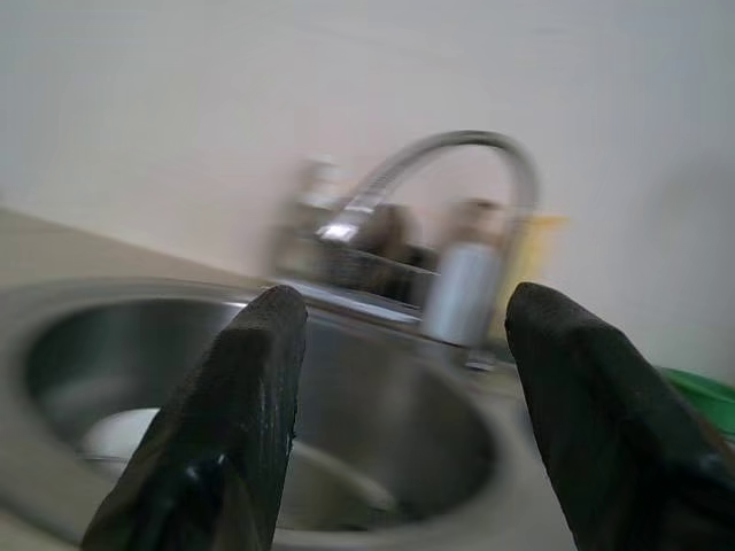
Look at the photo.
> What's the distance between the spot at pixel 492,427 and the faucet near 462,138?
269 mm
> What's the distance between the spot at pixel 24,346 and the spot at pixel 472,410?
357 mm
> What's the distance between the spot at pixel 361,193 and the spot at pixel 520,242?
242 mm
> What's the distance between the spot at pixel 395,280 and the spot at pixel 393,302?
27 mm
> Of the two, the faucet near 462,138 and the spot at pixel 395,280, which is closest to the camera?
the faucet near 462,138
